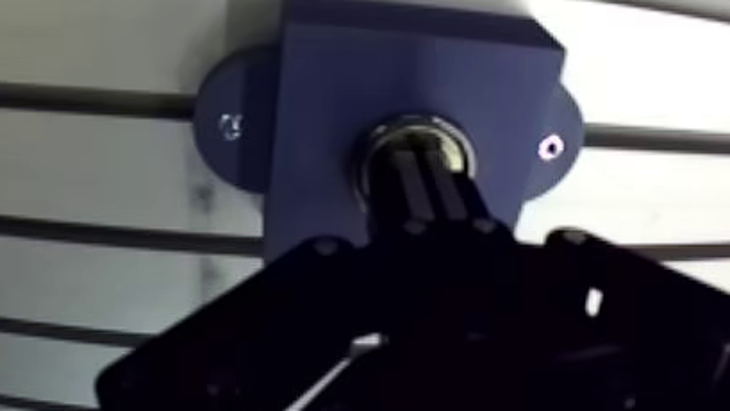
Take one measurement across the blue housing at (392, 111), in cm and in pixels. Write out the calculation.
True size ≈ 10.4 cm
Opposite edges: (194, 141), (563, 86)
Size in pixels = √((563 − 194)² + (141 − 86)²) = 373 px
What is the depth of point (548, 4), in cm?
19.1
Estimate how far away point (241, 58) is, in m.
0.188
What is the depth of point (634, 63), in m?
0.201
